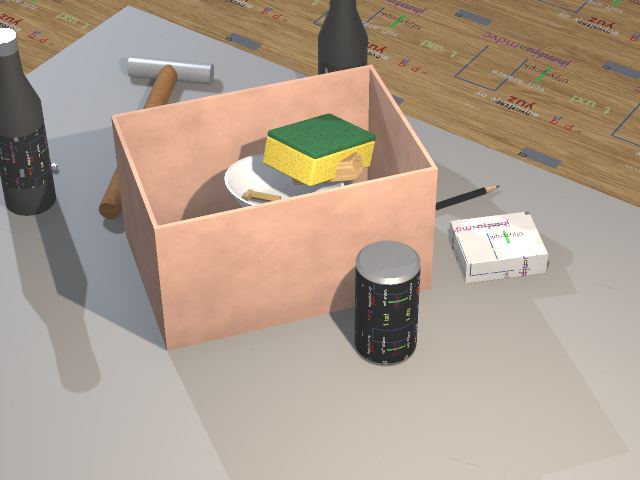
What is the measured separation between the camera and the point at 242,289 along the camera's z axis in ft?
5.091

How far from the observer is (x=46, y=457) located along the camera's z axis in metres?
1.464

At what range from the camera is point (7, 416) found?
1.505m

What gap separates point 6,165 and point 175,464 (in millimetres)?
446

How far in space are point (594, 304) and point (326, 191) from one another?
33.9 centimetres

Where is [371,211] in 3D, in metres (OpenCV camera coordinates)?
(0.053, -0.030, 1.540)

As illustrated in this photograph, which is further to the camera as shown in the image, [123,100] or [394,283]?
[123,100]

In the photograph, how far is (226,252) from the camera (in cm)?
151.1

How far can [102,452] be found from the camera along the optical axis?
1468 millimetres

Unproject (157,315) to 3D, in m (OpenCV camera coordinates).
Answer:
(-0.174, 0.081, 1.588)

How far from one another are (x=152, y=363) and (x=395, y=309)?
26.6 cm

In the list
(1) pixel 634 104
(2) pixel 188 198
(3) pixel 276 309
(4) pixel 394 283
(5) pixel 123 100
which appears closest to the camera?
(4) pixel 394 283

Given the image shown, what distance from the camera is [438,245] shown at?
5.573ft

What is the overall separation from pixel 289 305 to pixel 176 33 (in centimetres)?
59.1

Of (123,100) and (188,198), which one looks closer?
(188,198)

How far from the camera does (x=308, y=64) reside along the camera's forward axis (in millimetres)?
3272

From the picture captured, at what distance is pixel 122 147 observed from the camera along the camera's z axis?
5.143 ft
